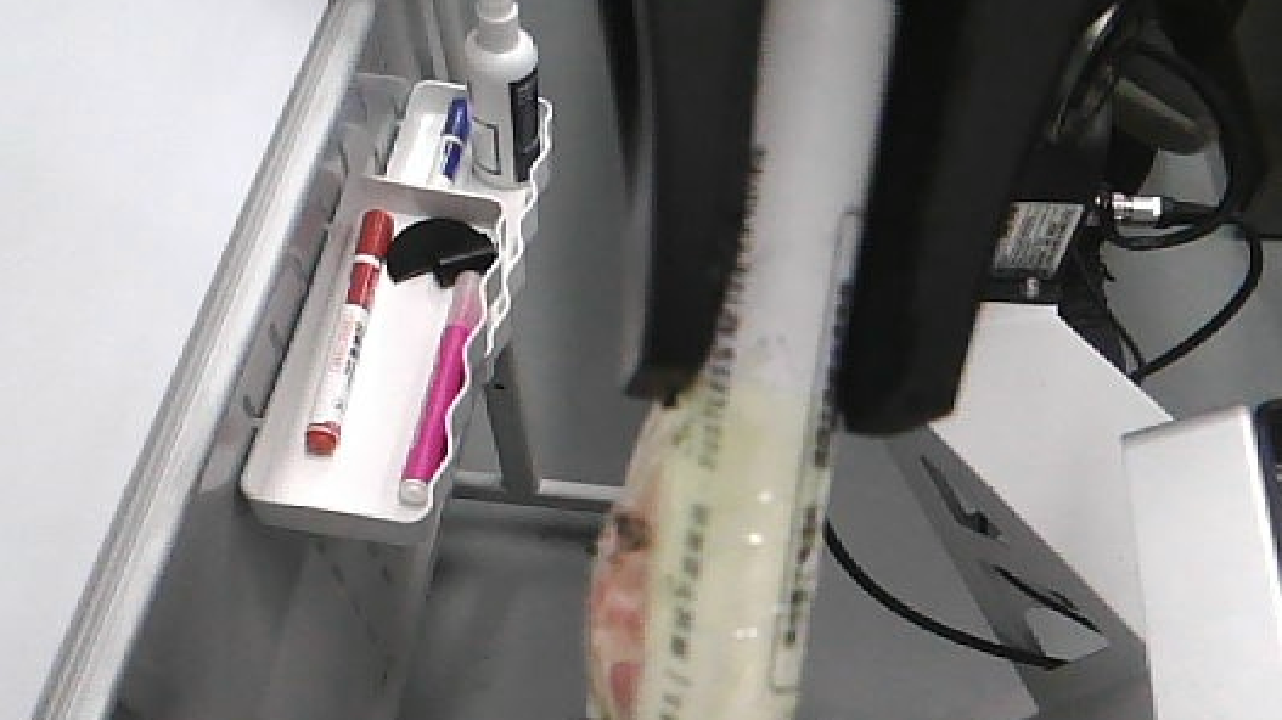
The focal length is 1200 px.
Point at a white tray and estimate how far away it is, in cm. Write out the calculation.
Position in the image: (344, 497)
Edges: (314, 280), (500, 347)
Size in pixels = sqrt((500 - 314)^2 + (347 - 280)^2) = 198 px
Physical size ≈ 9.6 cm
Distance = focal length * physical size / size in pixels = 1200 * 9.6 / 198 = 58.2 cm
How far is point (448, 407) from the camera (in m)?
0.572
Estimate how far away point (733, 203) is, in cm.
9.2
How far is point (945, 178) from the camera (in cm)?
9.1
